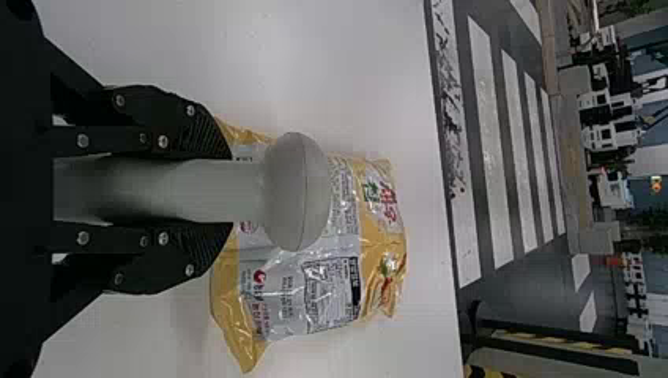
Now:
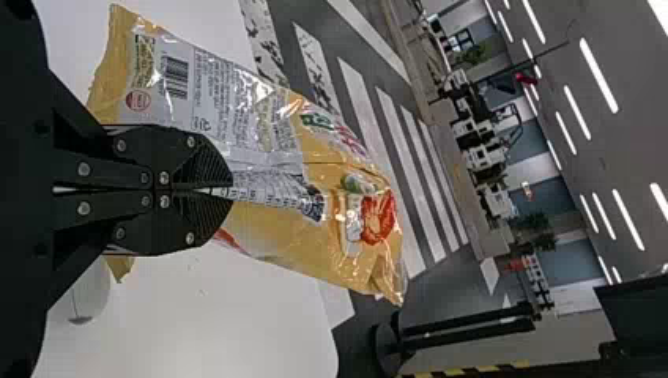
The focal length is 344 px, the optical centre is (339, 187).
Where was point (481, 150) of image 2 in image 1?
[608, 129]
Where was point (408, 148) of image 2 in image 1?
[523, 124]
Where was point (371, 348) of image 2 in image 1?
hidden
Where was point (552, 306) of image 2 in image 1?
[644, 313]
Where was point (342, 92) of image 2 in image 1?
[465, 59]
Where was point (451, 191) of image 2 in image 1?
[559, 174]
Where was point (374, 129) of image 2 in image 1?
[490, 103]
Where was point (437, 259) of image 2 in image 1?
[527, 249]
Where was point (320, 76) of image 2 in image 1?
[446, 41]
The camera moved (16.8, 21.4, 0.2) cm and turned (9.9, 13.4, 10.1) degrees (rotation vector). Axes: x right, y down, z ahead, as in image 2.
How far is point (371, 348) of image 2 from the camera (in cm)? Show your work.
In image 1: hidden, so can't triangulate
Depth ≈ 205.9 cm
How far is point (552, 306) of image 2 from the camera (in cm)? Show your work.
In image 1: (644, 313)
Lens distortion: small
Corrected for the turn = (644, 313) rotated by (-9.9, -13.4, -10.1) degrees = (556, 313)
Shift in y = 313 - 306 = 7 px, too small to triangulate
Depth ≈ 1250.5 cm
